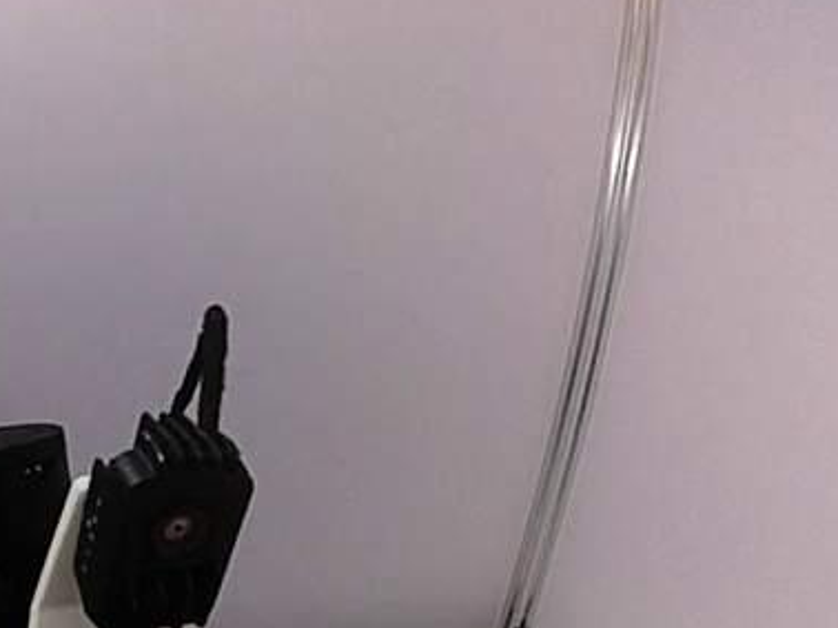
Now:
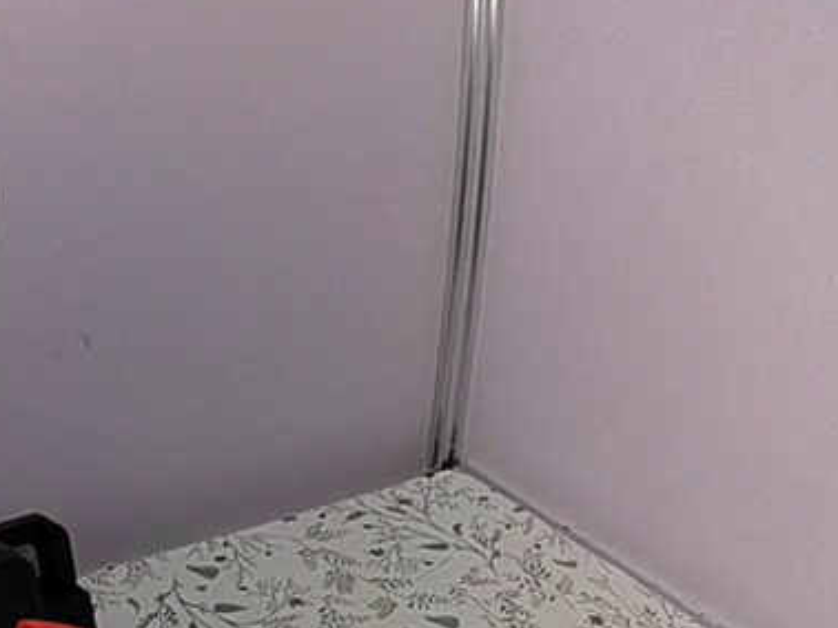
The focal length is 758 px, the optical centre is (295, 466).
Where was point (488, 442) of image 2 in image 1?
[559, 616]
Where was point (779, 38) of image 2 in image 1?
out of view
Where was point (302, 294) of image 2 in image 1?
[412, 453]
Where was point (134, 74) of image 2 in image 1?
[293, 222]
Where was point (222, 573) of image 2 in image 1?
out of view
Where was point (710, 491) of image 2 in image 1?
out of view
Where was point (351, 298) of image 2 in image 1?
[456, 463]
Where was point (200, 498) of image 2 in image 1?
out of view
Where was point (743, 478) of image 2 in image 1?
out of view
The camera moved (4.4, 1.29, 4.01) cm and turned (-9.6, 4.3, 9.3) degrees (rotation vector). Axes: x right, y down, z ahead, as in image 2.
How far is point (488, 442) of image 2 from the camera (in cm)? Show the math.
Same point in image 1: (559, 616)
Lens distortion: too large to triangulate
Depth ≈ 89.4 cm
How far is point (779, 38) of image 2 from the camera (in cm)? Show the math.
Same point in image 1: out of view, so can't triangulate
Depth ≈ 46.3 cm
